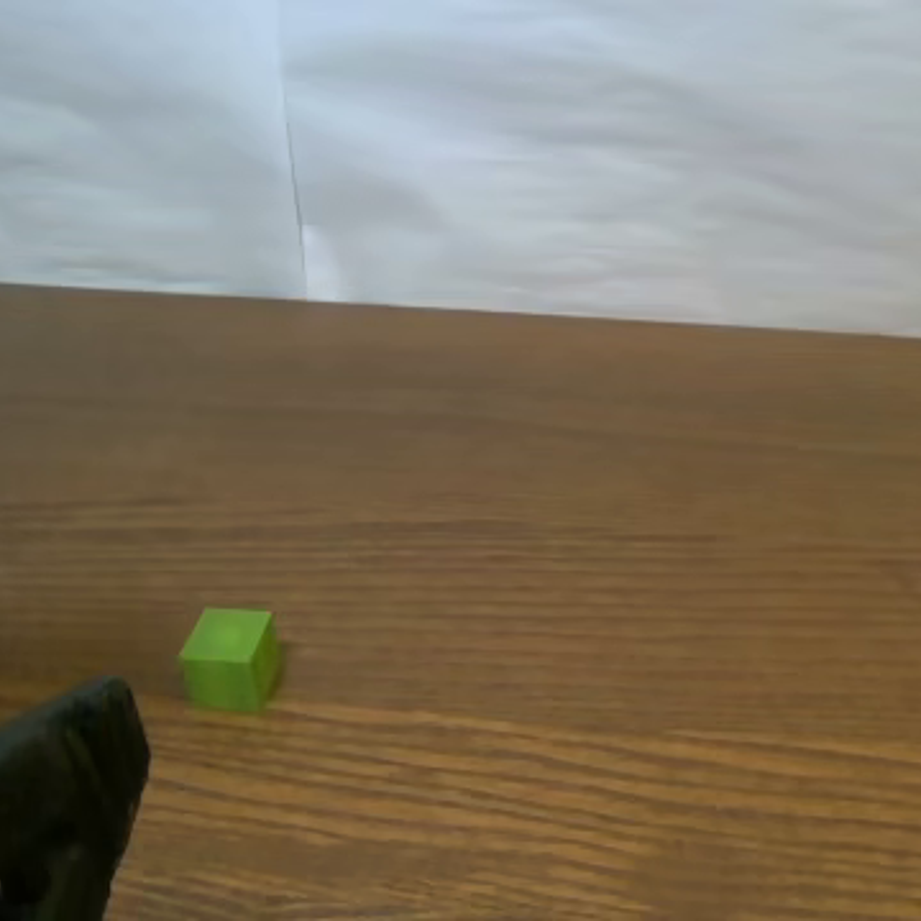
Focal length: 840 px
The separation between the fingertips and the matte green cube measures 23.6cm.
